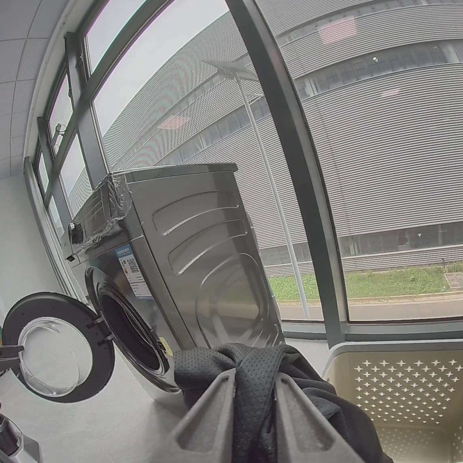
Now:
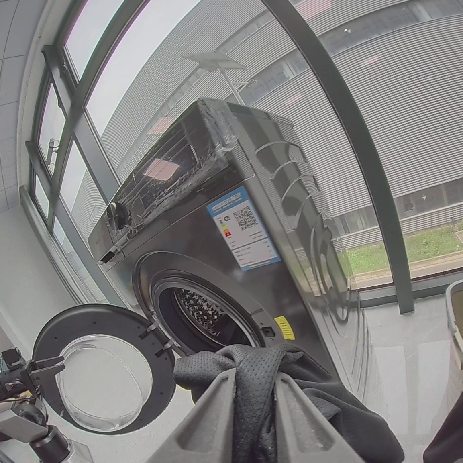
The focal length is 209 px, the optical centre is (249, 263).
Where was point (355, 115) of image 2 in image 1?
[302, 164]
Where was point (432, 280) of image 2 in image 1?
[368, 328]
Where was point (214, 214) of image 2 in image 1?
[119, 256]
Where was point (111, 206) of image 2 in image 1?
[71, 225]
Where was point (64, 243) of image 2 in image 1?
[56, 220]
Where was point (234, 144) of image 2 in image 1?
[128, 212]
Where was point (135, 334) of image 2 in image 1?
[84, 323]
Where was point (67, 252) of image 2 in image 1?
[57, 228]
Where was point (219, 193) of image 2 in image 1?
[120, 244]
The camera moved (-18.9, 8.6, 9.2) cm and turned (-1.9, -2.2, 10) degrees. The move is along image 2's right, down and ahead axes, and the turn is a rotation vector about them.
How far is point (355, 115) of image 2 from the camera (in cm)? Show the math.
Same point in image 1: (302, 164)
Lens distortion: too large to triangulate
Estimated depth ≈ 51.0 cm
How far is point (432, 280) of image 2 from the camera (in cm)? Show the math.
Same point in image 1: (368, 328)
Lens distortion: too large to triangulate
Estimated depth ≈ 72.4 cm
